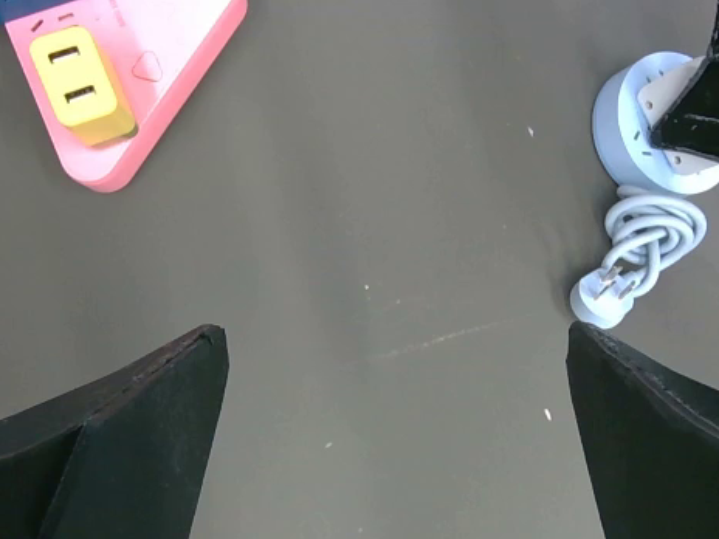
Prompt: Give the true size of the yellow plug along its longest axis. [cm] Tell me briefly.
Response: 4.9 centimetres end to end.

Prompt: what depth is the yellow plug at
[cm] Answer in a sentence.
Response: I'd estimate 25.3 centimetres.

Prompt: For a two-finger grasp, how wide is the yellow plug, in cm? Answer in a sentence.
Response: I'd put it at 2.9 centimetres.

